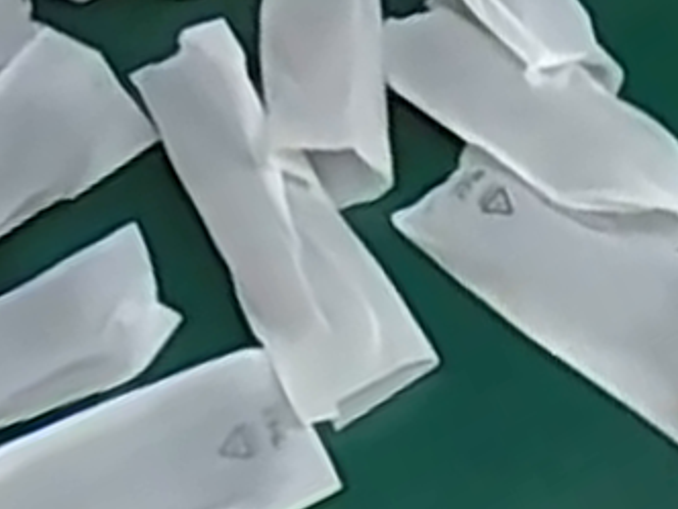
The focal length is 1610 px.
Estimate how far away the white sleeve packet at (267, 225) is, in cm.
57.1
